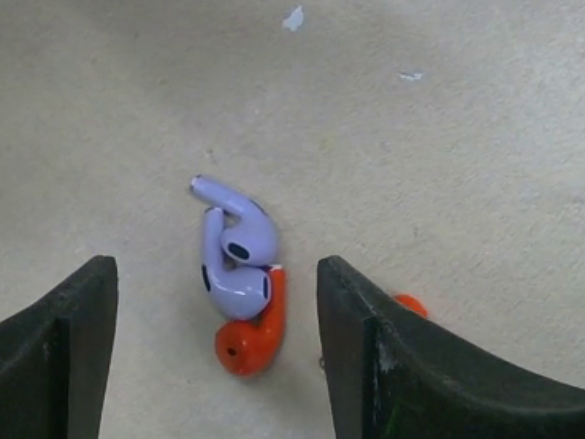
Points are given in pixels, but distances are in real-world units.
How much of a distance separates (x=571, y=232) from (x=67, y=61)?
0.15 metres

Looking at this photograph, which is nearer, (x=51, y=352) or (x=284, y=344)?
(x=51, y=352)

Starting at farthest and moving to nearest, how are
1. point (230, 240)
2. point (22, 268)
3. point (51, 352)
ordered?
point (22, 268)
point (230, 240)
point (51, 352)

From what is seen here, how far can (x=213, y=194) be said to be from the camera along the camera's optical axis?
0.18m

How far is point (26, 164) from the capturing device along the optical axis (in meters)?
0.19

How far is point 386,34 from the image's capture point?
0.18 meters

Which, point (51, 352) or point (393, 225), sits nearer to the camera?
point (51, 352)

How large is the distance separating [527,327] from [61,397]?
0.13 m

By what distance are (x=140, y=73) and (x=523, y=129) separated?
111mm

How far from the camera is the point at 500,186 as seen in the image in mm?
173

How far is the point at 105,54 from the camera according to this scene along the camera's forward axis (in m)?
0.19

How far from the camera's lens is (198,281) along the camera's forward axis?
184mm

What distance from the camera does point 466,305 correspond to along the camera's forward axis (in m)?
0.17

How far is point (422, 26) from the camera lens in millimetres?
175

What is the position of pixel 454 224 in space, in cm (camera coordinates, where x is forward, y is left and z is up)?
(17.5, -4.3, -0.1)

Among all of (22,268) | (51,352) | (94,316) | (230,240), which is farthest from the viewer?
(22,268)

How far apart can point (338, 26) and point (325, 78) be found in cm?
1.5

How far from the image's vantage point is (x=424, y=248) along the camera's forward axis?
0.18 metres

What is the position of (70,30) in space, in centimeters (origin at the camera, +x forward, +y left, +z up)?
(18.9, 7.0, 6.0)

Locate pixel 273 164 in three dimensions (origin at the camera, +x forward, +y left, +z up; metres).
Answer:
(0.181, 0.006, 0.016)

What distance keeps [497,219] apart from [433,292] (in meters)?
0.03

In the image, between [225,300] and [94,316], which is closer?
[94,316]

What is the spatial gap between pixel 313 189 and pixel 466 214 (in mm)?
42
